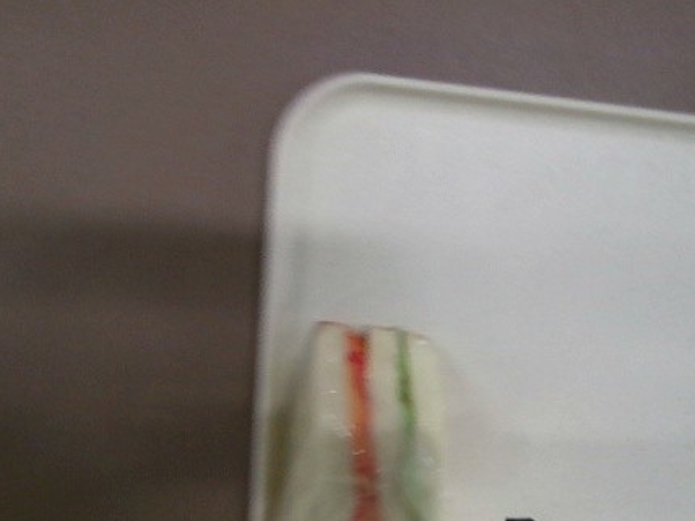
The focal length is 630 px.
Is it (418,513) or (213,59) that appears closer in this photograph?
(418,513)

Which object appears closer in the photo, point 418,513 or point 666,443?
point 418,513

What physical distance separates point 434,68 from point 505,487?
18.5 centimetres

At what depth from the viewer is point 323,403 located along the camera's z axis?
24.5cm

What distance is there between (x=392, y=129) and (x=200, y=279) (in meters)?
0.101

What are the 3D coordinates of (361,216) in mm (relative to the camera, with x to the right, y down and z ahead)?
(6, -18, 265)

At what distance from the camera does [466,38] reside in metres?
0.256

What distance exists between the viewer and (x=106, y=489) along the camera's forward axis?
28.3 centimetres

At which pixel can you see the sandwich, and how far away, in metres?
(364, 507), 0.221 metres

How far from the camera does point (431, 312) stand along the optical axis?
0.268 meters

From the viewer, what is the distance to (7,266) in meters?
0.273

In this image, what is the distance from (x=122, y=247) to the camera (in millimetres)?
270

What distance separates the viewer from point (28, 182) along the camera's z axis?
0.268m

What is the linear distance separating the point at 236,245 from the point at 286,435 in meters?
0.086

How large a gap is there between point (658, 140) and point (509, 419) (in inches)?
5.33

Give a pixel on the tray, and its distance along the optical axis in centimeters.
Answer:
[661,247], 26.1 centimeters

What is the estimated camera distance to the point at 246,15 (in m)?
0.258

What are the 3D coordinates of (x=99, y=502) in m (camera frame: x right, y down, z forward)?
(-0.111, 0.109, 0.284)

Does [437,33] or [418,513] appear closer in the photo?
[418,513]
